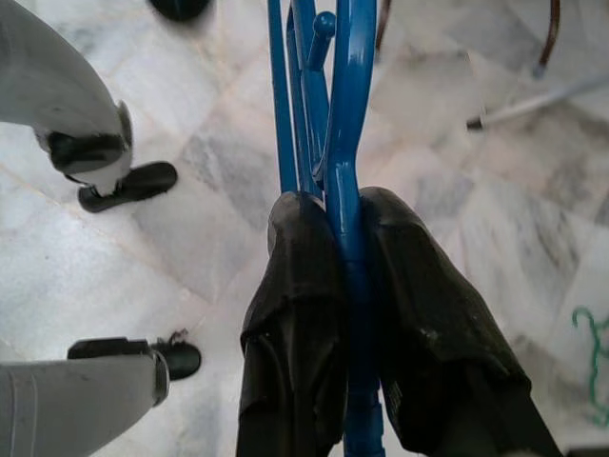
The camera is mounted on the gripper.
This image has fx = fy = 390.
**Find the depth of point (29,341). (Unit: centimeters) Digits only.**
69.0

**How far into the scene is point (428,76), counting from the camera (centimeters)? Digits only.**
96.8

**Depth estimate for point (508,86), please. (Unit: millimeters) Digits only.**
998

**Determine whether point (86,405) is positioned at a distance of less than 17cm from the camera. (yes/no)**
no

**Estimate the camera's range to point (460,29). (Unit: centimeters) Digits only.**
101.4

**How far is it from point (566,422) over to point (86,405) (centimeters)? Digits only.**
97.1

